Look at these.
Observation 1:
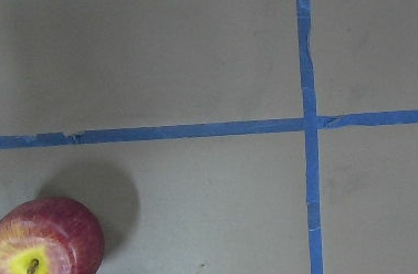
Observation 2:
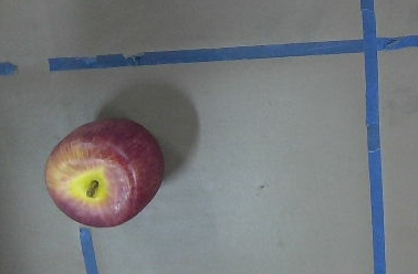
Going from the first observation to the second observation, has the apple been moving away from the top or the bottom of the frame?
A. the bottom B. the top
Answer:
A
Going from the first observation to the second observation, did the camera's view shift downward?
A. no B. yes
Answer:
B
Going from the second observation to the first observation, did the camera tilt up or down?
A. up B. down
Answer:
A
